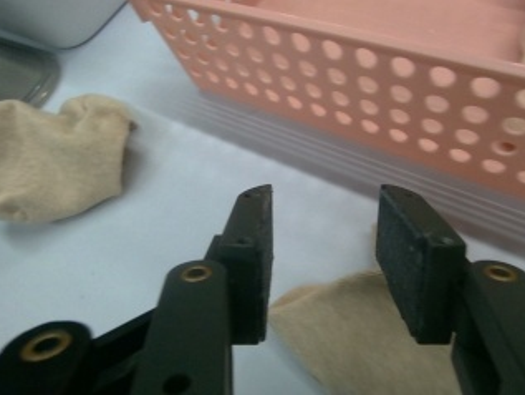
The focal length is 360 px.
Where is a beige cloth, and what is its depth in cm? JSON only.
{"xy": [45, 161], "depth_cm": 21.0}
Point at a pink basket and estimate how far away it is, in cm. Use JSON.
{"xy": [394, 72], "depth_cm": 14.2}
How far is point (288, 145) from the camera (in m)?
0.22
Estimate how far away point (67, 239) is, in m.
0.22
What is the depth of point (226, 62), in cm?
19.9
